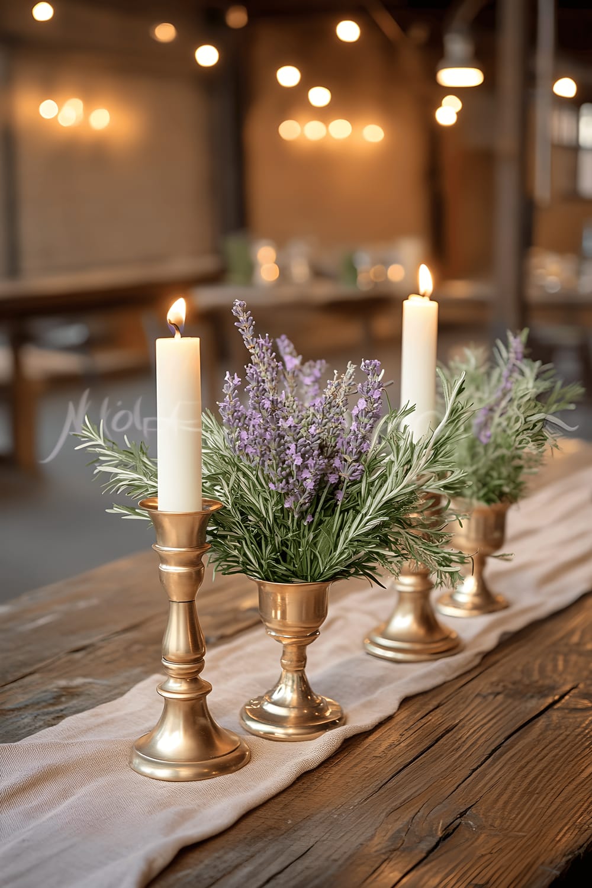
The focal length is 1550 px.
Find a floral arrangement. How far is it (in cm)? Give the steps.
Pixel: (309, 472)
Opposite edges: (81, 434), (456, 493)
Size in pixels = √((456 − 81)² + (493 − 434)²) = 380 px
Physical size ≈ 28.8 cm
Depth = focal length × physical size ÷ size in pixels = 1550 × 28.8 ÷ 380 = 117.5 cm
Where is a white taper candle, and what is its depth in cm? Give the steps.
Pixel: (179, 418)
Opposite edges: (177, 299), (179, 511)
Size in pixels = √((179 − 177)² + (511 − 299)²) = 212 px
Physical size ≈ 15.0 cm
Depth = focal length × physical size ÷ size in pixels = 1550 × 15.0 ÷ 212 = 109.7 cm
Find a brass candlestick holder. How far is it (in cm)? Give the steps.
Pixel: (186, 662)
Opposite edges: (180, 512), (188, 779)
Size in pixels = √((188 − 180)² + (779 − 512)²) = 267 px
Physical size ≈ 19.4 cm
Depth = focal length × physical size ÷ size in pixels = 1550 × 19.4 ÷ 267 = 112.6 cm
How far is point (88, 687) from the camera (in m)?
1.305
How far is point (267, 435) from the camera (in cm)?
115.7
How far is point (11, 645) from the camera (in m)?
1.410
